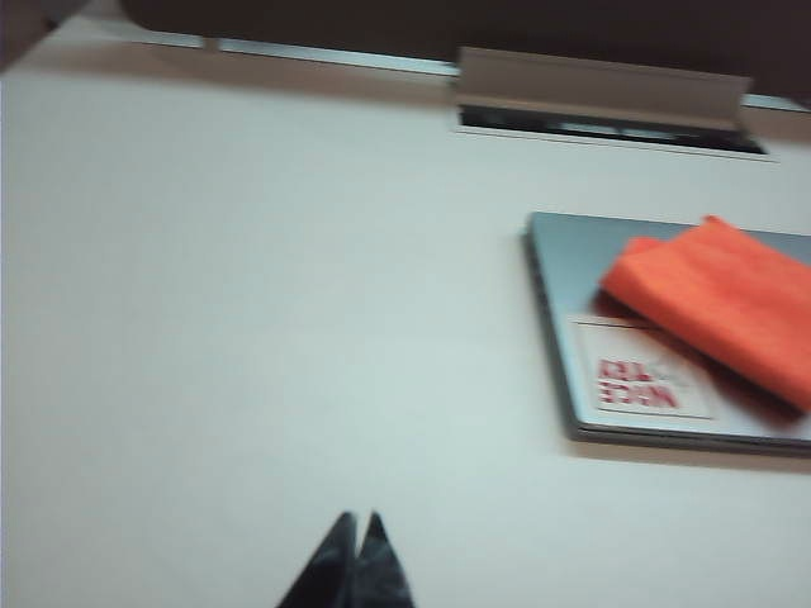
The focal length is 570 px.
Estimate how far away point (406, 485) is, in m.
0.333
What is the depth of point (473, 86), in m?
0.730
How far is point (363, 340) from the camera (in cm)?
41.1
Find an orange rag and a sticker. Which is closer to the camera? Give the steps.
Orange rag: at (725, 291), depth: about 43.1 cm
Sticker: at (640, 370), depth: about 38.9 cm
Depths: 38.9 < 43.1
Answer: sticker
